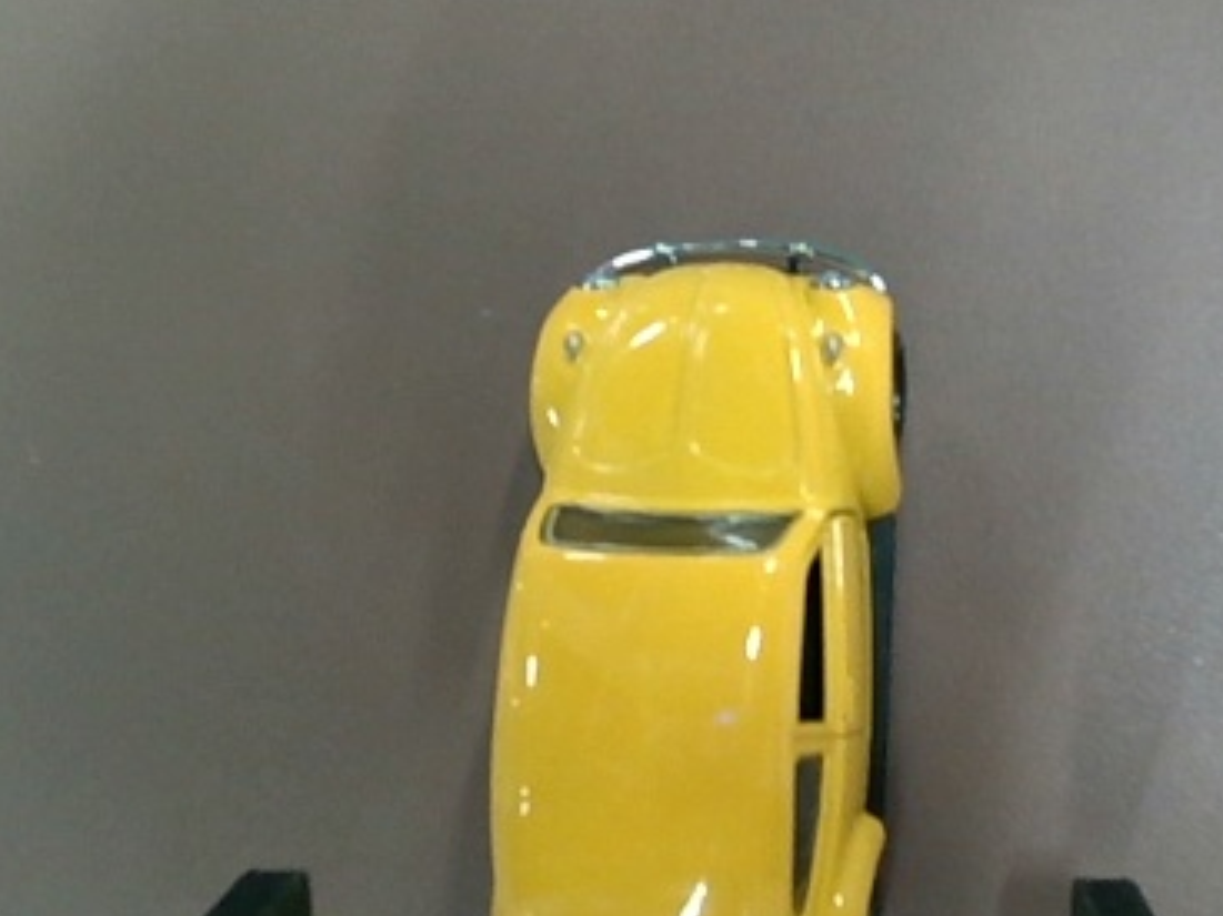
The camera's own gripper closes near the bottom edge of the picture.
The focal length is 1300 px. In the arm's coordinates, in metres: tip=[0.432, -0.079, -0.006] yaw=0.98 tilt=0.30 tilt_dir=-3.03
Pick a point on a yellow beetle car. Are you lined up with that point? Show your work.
Yellow beetle car: pixel (694, 644)
Spot straight below the gripper: (695, 905)
Offset right in the image ≈ 0.008 m
Offset up in the image ≈ 0.034 m
Image right, in the arm's axes = (cos(yaw), sin(yaw)) = (cos(0.98), sin(0.98)) = (0.557, 0.830)
Image up, in the arm's axes = (-sin(yaw), cos(yaw)) = (-0.830, 0.557)
Move = offset right × image right + offset up × image up = 0.008 × (0.557, 0.830) + 0.034 × (-0.830, 0.557) = (-0.024, 0.026) m
Goal = tip + move = (0.432, -0.079) + (-0.024, 0.026) = (0.408, -0.053) m
Distance to move = √((-0.024)² + 0.026²) = 0.035 m
Lined up (within 0.02 m)? 0.035 ≥ 0.02, so no
